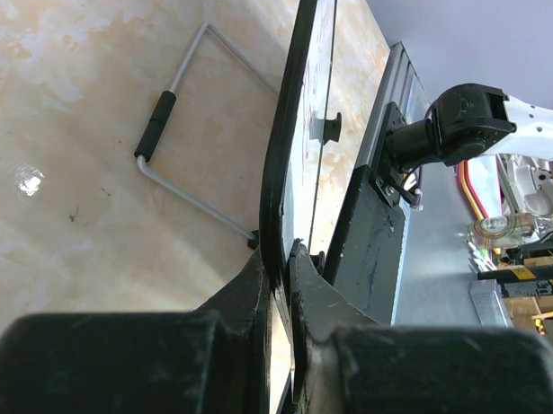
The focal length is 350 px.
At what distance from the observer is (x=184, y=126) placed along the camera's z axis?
0.250 m

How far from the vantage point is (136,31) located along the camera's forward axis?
0.235 metres

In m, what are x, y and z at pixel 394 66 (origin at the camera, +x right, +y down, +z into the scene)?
(0.213, -0.253, 0.631)

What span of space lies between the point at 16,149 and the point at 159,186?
0.077 m

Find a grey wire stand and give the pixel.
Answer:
[156, 127]

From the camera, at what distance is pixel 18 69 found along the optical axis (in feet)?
0.579

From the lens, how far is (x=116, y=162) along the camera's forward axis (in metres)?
0.205

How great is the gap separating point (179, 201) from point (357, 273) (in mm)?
227

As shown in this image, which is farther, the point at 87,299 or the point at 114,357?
the point at 87,299

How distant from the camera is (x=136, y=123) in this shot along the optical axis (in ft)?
0.723

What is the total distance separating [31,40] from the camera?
0.184m

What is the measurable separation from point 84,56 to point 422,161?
0.421 metres

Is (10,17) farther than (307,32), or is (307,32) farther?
(10,17)

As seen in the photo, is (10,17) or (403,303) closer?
(10,17)

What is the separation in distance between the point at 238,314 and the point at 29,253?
0.450 ft

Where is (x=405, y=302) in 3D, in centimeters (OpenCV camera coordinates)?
(17.3, 12.7, 46.6)

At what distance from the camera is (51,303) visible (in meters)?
0.166

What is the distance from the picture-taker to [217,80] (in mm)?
285
